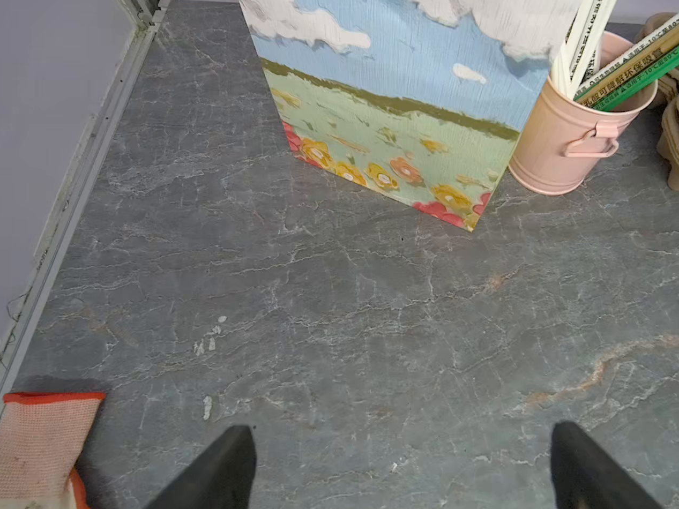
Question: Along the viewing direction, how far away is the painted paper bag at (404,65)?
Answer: ~0.222 m

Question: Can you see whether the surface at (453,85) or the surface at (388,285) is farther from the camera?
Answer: the surface at (388,285)

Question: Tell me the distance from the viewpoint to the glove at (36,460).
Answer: ~0.316 m

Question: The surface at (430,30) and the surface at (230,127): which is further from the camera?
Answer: the surface at (230,127)

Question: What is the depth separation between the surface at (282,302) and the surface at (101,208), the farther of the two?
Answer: ~0.061 m

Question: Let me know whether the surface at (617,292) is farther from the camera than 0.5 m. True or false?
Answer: false

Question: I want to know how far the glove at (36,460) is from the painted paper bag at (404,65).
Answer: ~0.379 m

